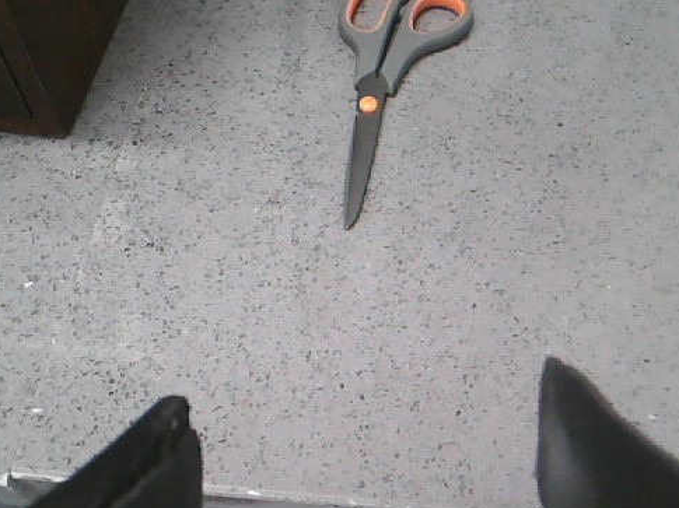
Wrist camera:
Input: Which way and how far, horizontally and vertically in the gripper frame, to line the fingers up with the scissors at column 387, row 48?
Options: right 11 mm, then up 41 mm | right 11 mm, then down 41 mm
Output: right 11 mm, then up 41 mm
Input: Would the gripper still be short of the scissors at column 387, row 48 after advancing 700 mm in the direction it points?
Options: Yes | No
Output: No
